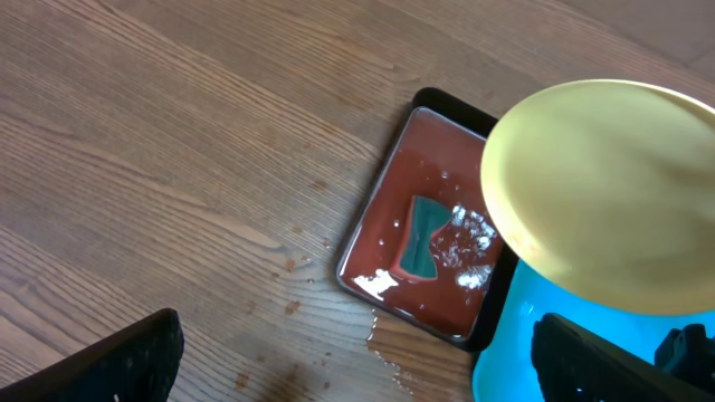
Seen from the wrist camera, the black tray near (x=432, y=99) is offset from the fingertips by 0.093 metres to the right.
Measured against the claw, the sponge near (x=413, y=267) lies right.
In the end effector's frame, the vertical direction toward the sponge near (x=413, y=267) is down.
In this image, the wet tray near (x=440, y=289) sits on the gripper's right.
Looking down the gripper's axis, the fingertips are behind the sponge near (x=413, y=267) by 0.256 metres.
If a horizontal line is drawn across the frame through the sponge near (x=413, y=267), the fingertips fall below it.
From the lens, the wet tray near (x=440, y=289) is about 0.422 metres away.
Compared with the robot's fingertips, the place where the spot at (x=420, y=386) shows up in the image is lower.
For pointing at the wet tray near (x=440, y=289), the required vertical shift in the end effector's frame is down.
